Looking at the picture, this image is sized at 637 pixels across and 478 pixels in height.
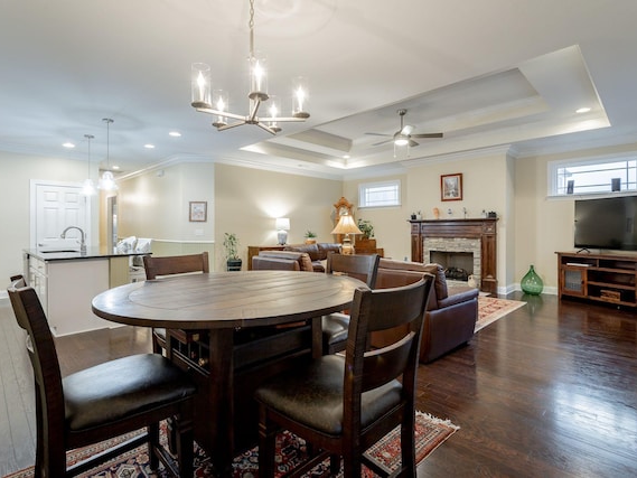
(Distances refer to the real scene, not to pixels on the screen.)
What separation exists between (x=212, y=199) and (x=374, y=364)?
6.38m

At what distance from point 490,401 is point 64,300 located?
434cm

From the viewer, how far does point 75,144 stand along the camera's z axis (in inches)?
238

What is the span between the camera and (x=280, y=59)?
302 centimetres

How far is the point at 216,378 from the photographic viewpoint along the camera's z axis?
143 centimetres

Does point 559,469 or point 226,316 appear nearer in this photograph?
point 226,316

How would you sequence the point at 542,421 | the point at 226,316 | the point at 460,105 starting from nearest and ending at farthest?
1. the point at 226,316
2. the point at 542,421
3. the point at 460,105

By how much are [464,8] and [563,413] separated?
2711mm

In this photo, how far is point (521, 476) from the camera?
1.63m

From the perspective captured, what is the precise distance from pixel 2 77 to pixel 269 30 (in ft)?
9.04

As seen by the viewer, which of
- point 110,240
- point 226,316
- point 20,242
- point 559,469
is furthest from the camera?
point 110,240

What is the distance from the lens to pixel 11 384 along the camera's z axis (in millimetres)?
2689

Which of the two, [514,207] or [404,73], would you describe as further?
[514,207]

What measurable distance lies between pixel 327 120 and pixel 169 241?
449 centimetres

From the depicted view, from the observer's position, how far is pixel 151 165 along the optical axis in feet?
26.1

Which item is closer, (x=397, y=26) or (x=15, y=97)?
(x=397, y=26)

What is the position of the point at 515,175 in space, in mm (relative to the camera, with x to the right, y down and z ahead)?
(3688, -1193, 6318)

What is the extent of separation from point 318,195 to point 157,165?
3.77 meters

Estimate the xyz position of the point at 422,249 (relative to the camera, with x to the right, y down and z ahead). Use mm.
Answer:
(2175, 209, 7103)

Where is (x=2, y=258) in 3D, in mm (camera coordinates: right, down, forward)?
(-5377, 324, 6086)

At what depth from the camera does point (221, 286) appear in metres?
1.91

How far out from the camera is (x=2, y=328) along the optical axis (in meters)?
4.14

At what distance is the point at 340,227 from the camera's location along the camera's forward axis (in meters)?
6.21
